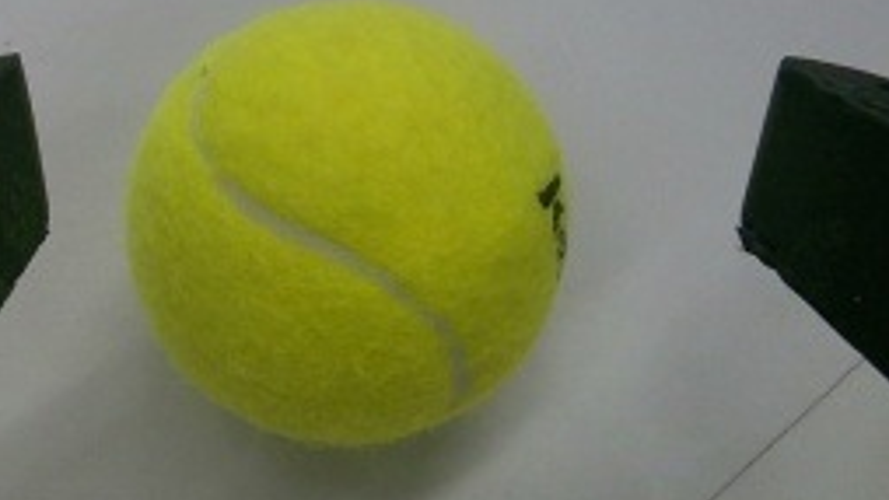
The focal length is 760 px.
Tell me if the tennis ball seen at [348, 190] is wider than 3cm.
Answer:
yes
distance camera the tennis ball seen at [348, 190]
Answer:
8.7cm
